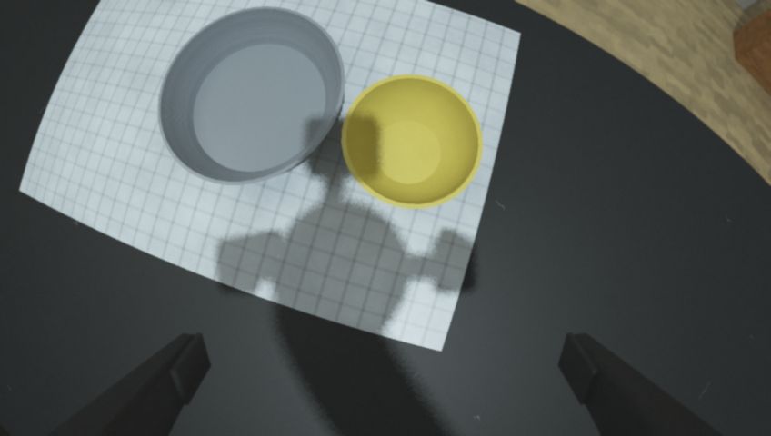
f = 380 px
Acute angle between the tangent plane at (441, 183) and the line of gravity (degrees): 37 degrees
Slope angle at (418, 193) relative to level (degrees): 52 degrees
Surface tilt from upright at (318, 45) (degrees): 24 degrees
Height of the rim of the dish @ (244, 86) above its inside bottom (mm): 30 mm
